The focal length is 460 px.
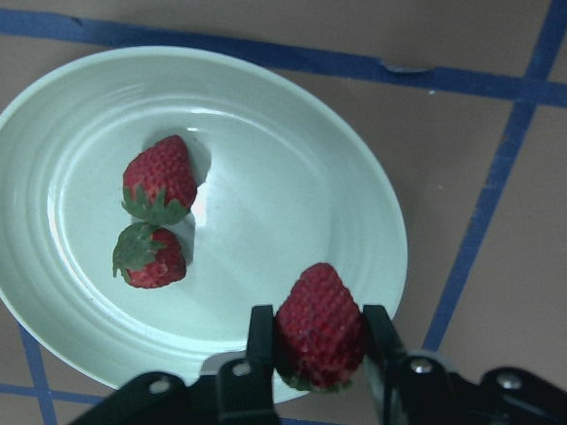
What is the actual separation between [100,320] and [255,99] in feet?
0.494

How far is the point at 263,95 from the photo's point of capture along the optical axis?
0.175 metres

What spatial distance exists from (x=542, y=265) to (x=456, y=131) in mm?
90

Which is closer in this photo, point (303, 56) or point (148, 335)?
point (303, 56)

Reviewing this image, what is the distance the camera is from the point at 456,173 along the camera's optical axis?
0.206m

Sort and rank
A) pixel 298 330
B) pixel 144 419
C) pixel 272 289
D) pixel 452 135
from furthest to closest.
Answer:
pixel 272 289 > pixel 452 135 > pixel 298 330 > pixel 144 419

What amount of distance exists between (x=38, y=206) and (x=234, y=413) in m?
0.168

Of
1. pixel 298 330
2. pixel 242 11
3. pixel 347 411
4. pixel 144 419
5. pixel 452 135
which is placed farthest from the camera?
pixel 347 411

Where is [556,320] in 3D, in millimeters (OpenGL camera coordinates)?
(149, -59, -246)

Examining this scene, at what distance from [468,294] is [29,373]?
0.271m

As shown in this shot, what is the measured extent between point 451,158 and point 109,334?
0.650 ft

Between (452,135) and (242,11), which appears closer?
(242,11)

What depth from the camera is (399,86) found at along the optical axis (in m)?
0.187

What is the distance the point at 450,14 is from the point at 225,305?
0.561 ft

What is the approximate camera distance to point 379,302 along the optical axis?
21.9 centimetres

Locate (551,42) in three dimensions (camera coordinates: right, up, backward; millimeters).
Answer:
(104, 66, -177)

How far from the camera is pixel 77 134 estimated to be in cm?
19.3

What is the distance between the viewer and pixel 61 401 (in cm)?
30.2

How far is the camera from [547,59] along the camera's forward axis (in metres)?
0.180

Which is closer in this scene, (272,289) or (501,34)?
(501,34)

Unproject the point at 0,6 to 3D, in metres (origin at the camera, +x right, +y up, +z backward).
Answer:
(-0.111, 0.081, -0.180)

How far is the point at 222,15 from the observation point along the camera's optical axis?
177mm

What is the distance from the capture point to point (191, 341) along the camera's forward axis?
255 millimetres
